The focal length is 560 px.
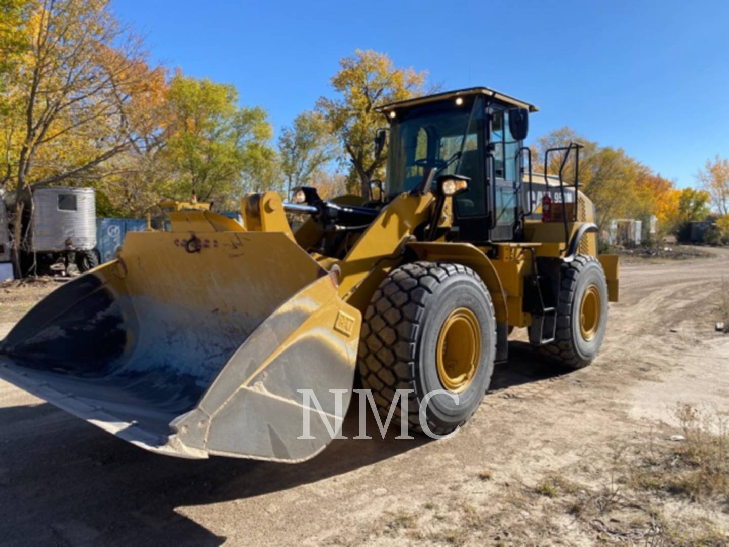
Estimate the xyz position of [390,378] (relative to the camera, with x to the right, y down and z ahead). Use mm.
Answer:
(170, 696, 3727)

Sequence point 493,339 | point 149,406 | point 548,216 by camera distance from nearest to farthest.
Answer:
point 149,406
point 493,339
point 548,216

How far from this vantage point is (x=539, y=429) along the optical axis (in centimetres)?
443

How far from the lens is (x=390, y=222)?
4.39 metres

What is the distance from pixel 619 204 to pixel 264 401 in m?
33.5

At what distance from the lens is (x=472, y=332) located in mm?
4348

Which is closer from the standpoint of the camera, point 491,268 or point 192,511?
point 192,511

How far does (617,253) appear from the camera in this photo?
30.1m

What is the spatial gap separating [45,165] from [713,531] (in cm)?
1659

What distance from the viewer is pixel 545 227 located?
20.4 ft

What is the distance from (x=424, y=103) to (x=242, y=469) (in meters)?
3.76

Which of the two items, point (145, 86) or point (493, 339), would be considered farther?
point (145, 86)

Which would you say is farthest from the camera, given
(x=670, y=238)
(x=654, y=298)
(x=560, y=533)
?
(x=670, y=238)

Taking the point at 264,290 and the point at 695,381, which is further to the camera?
the point at 695,381

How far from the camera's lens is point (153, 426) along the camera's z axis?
9.71 ft

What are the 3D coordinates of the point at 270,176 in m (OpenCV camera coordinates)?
(-5.99, -6.18, 35.72)

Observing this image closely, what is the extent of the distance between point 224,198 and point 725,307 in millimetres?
26782

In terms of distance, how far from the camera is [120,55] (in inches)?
567

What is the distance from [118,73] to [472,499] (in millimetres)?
14518

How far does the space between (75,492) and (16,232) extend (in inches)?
551

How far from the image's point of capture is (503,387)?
5574mm

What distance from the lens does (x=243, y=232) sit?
3.90 m

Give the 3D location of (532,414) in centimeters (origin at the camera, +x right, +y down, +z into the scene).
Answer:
(144, 121, 480)
